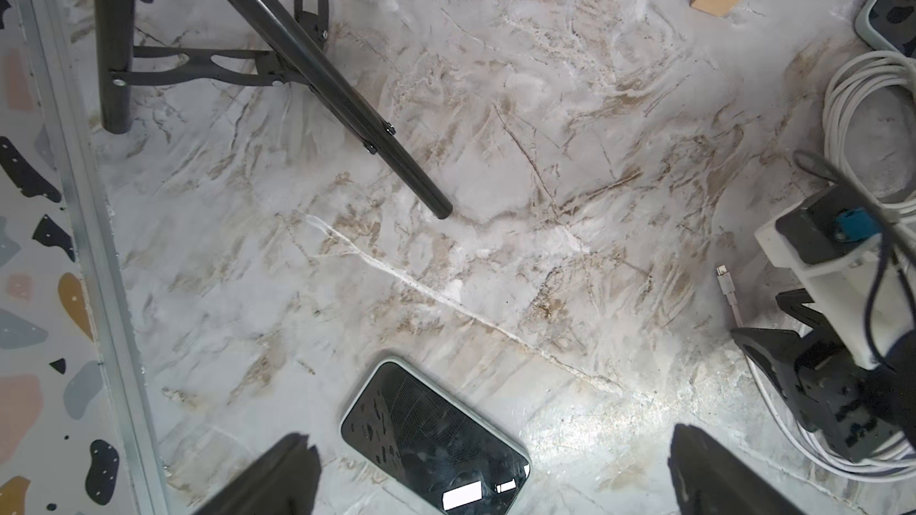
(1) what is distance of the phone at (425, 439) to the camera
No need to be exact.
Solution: About 29 cm.
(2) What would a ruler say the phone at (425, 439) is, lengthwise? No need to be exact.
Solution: Somewhere around 15 cm.
